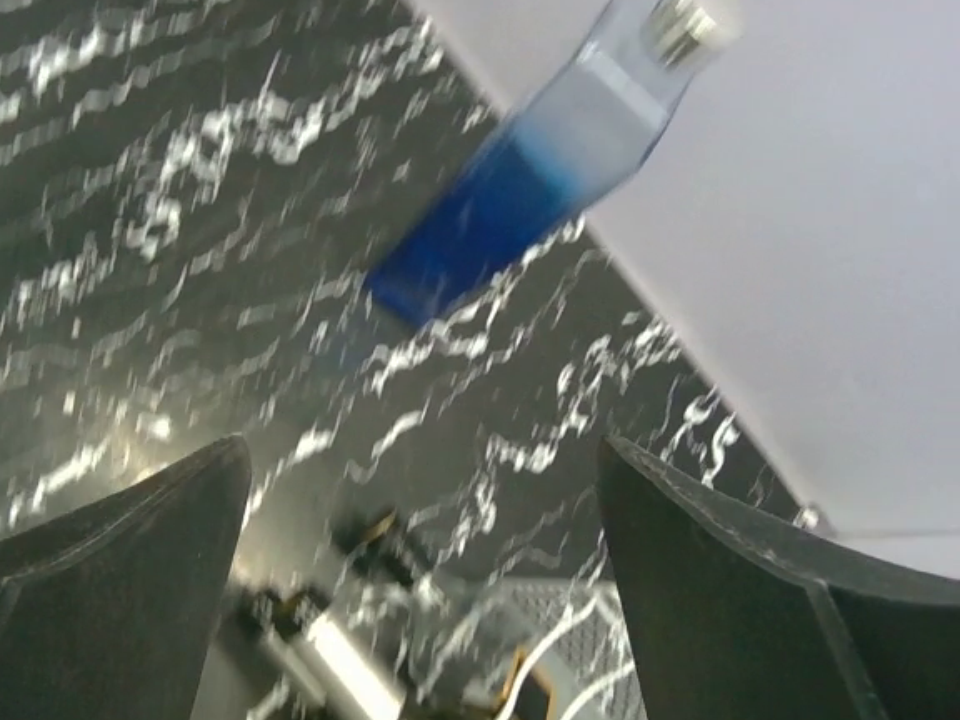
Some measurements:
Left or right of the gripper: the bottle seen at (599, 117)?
I'm going with right.
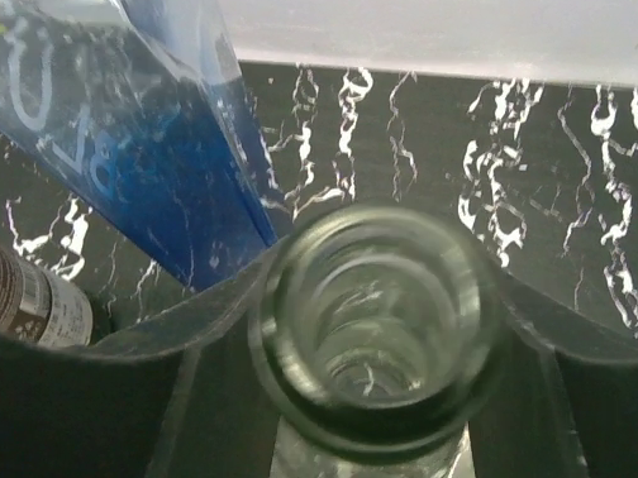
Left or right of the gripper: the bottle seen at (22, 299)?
I'm going with left.
